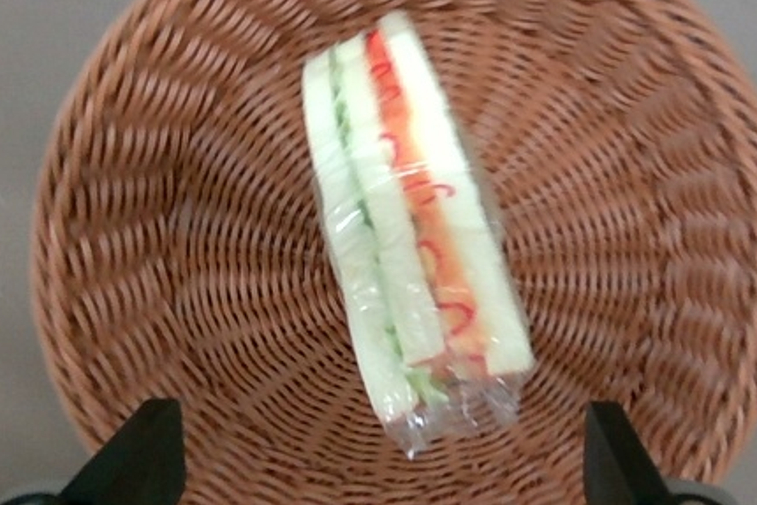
Determine whether the gripper is lined up with the sandwich @ <409, 229> to a tolerance of 21 mm. (yes/no)

no

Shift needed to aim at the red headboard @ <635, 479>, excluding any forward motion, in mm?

not visible

